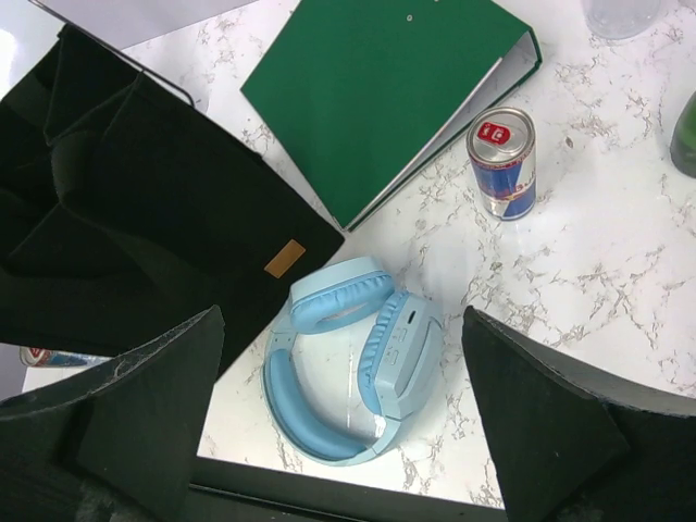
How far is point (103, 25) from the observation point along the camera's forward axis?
2.556 feet

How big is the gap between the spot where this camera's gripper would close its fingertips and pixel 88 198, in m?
0.223

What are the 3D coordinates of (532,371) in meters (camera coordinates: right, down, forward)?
(0.041, 0.024, 0.093)

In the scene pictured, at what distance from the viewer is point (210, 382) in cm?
13.8

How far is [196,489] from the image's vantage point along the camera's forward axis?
517 millimetres

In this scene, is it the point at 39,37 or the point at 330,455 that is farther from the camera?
the point at 39,37

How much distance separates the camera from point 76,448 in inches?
2.76

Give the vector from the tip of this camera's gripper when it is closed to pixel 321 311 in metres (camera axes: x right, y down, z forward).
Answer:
(-0.022, 0.026, 0.258)

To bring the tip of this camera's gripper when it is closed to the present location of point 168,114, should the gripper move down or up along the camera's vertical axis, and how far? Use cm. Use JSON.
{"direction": "up", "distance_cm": 12.8}

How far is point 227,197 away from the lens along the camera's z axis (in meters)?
0.376

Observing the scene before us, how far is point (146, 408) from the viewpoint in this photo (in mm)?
94

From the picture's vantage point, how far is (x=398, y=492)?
1.396 feet

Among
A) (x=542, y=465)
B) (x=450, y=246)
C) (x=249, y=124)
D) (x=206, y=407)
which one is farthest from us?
(x=249, y=124)

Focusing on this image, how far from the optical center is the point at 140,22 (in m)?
0.764

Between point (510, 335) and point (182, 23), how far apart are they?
85.6 centimetres

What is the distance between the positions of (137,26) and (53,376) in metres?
0.631

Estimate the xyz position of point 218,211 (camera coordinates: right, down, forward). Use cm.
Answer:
(-11.4, -4.5, 37.8)

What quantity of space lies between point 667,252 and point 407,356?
0.255m

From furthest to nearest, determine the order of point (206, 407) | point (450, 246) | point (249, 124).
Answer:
point (249, 124)
point (450, 246)
point (206, 407)

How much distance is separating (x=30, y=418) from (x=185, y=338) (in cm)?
5.5

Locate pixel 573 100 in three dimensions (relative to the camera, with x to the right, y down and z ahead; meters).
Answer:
(0.243, -0.172, 0.449)

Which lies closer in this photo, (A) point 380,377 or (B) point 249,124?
(A) point 380,377

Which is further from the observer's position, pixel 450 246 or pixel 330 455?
pixel 450 246

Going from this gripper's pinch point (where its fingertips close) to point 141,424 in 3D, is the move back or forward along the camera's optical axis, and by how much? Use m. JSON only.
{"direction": "back", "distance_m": 0.057}

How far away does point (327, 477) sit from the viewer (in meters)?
0.455

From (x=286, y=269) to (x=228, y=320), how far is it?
9.2cm

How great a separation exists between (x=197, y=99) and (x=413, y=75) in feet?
1.305
